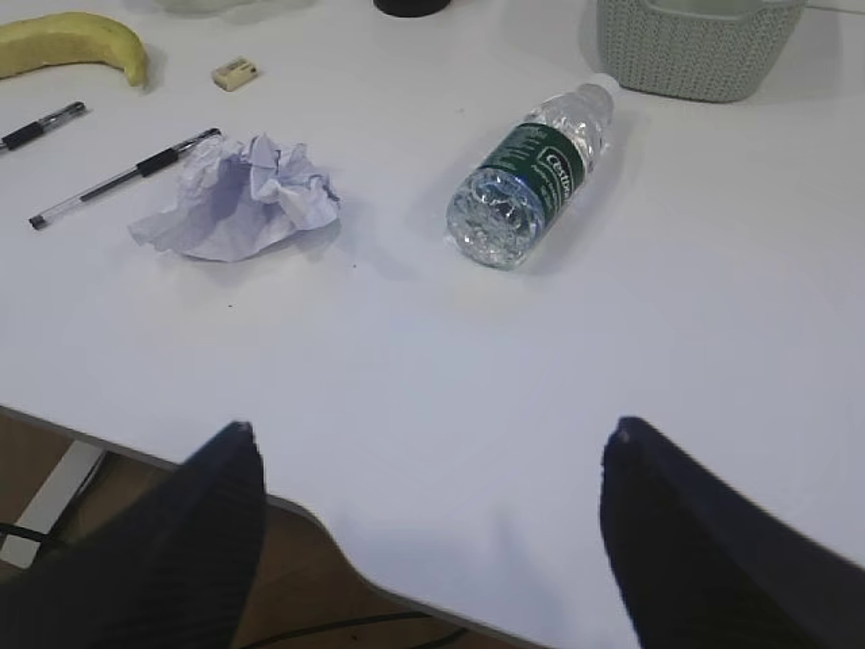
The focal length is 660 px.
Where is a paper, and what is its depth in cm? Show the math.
Position in the image: (238, 199)
Edges: (204, 141), (251, 256)
Size in pixels = √((251 - 204)² + (256 - 141)²) = 124 px
Actual size ≈ 8.2 cm
Distance = focal length · actual size / size in pixels = 660 · 8.2 / 124 = 43.6 cm
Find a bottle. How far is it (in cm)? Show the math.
Position in the image: (515, 195)
Edges: (506, 139), (572, 193)
Size in pixels = √((572 - 506)² + (193 - 139)²) = 85 px
Actual size ≈ 5.5 cm
Distance = focal length · actual size / size in pixels = 660 · 5.5 / 85 = 42.7 cm
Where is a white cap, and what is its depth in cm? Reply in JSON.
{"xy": [602, 80], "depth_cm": 49.1}
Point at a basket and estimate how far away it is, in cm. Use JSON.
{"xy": [707, 50], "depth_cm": 48.7}
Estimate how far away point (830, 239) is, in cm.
43.2
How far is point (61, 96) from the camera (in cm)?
58.2
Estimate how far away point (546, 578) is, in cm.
31.3
